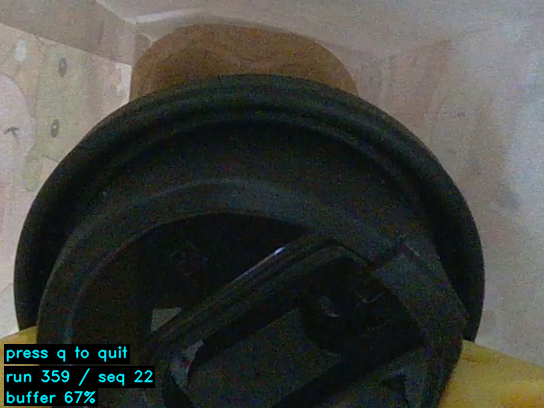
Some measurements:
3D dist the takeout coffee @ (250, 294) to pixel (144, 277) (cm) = 1.7
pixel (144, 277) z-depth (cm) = 7.6
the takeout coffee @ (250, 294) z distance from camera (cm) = 7.3
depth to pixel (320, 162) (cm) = 7.7
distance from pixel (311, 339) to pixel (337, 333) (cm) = 0.4
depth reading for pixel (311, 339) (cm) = 7.8
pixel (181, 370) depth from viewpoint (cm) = 8.0
